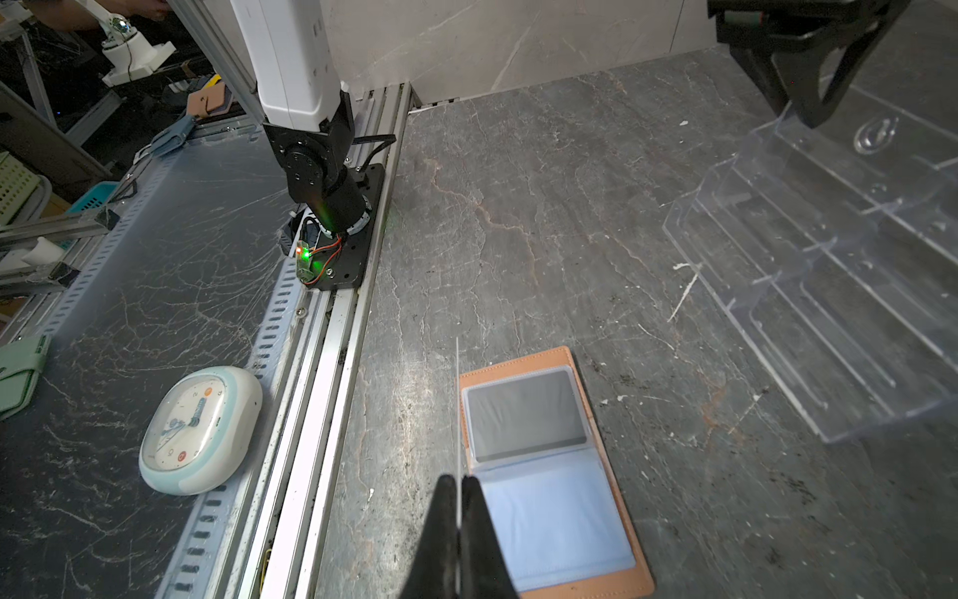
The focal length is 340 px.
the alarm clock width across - 94 mm.
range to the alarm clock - 294 mm.
